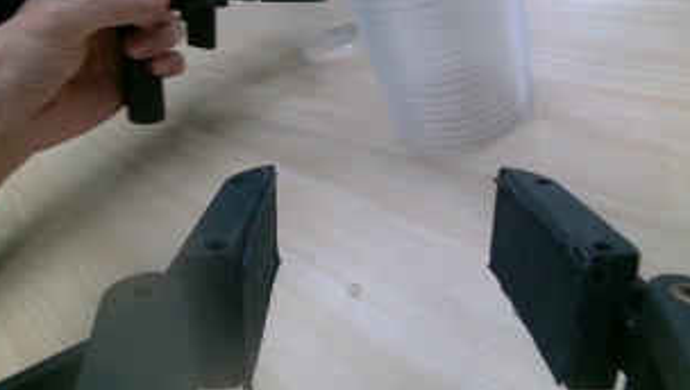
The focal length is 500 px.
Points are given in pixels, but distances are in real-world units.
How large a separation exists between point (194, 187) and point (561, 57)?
20.8 centimetres

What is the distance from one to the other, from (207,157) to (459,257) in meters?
0.171

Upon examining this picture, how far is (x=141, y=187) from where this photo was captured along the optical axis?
0.298 meters

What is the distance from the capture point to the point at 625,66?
0.226 metres

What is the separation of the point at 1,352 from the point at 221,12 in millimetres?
337

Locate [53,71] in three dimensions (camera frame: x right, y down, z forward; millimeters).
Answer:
(-151, -64, 251)

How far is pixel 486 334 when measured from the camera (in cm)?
16.4

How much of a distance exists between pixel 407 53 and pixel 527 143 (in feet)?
0.221

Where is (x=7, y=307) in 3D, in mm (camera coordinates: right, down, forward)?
(-179, 60, 262)

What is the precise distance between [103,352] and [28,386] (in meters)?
0.015

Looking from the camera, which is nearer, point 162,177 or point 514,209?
point 514,209

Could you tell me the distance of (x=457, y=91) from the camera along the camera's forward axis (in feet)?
0.671

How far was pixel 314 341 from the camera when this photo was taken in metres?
0.184

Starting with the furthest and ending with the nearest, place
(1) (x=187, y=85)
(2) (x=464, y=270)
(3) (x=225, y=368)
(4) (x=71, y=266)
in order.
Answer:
(1) (x=187, y=85), (4) (x=71, y=266), (2) (x=464, y=270), (3) (x=225, y=368)

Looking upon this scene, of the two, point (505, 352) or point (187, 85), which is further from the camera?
point (187, 85)

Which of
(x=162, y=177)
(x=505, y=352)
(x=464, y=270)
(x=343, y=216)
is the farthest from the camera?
(x=162, y=177)

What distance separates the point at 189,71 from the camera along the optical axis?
392 mm

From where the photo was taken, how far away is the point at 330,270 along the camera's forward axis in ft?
0.670

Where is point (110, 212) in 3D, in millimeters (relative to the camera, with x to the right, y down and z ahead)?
(-138, 10, 290)

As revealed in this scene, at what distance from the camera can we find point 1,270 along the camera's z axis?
11.32 inches

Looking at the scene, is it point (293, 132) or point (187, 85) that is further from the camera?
point (187, 85)

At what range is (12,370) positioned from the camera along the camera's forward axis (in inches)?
8.96

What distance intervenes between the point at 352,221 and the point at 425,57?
0.076m
